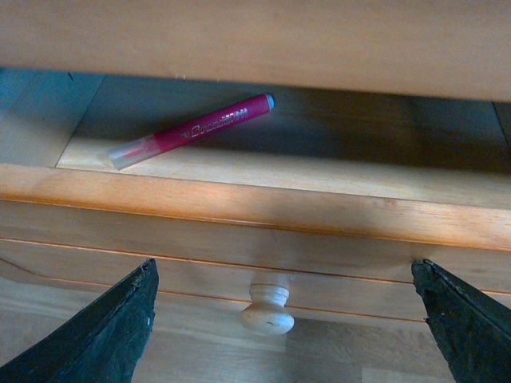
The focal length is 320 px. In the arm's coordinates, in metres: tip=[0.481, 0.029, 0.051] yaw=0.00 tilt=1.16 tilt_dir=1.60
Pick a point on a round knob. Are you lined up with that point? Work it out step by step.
Round knob: at (268, 307)
Spot straight below the gripper: (281, 266)
Error right in the image: about -0.005 m
Error up in the image: about -0.002 m
Image right, in the arm's axes = (cos(yaw), sin(yaw)) = (cos(0.00), sin(0.00)) = (1.000, 0.000)
Image up, in the arm's axes = (-sin(yaw), cos(yaw)) = (0.000, 1.000)
Move = error right * image right + error up * image up = -0.005 * (1.000, 0.000) + (-0.002) * (0.000, 1.000) = (-0.005, -0.002) m
New position = tip + move = (0.481, 0.029) + (-0.005, -0.002) = (0.476, 0.027) m
Length of the move = sqrt((-0.005)^2 + (-0.002)^2) = 0.005 m
Lined up (within 0.02 m)? 0.005 < 0.02, so yes
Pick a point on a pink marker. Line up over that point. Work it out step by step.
Pink marker: at (191, 131)
Spot straight below the gripper: (281, 266)
Error right in the image: about -0.060 m
Error up in the image: about 0.133 m
Image right, in the arm's axes = (cos(yaw), sin(yaw)) = (cos(0.00), sin(0.00)) = (1.000, 0.000)
Image up, in the arm's axes = (-sin(yaw), cos(yaw)) = (0.000, 1.000)
Move = error right * image right + error up * image up = -0.060 * (1.000, 0.000) + 0.133 * (0.000, 1.000) = (-0.060, 0.133) m
New position = tip + move = (0.481, 0.029) + (-0.060, 0.133) = (0.421, 0.162) m
Length of the move = sqrt((-0.060)^2 + 0.133^2) = 0.146 m
Lined up before the move (within 0.02 m)? 0.146 >= 0.02, so no
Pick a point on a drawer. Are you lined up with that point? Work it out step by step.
Drawer: at (255, 208)
Spot straight below the gripper: (281, 266)
Error right in the image: about -0.007 m
Error up in the image: about 0.009 m
Image right, in the arm's axes = (cos(yaw), sin(yaw)) = (cos(0.00), sin(0.00)) = (1.000, 0.000)
Image up, in the arm's axes = (-sin(yaw), cos(yaw)) = (0.000, 1.000)
Move = error right * image right + error up * image up = -0.007 * (1.000, 0.000) + 0.009 * (0.000, 1.000) = (-0.007, 0.009) m
New position = tip + move = (0.481, 0.029) + (-0.007, 0.009) = (0.474, 0.038) m
Length of the move = sqrt((-0.007)^2 + 0.009^2) = 0.011 m
Lined up (within 0.02 m)? 0.011 < 0.02, so yes
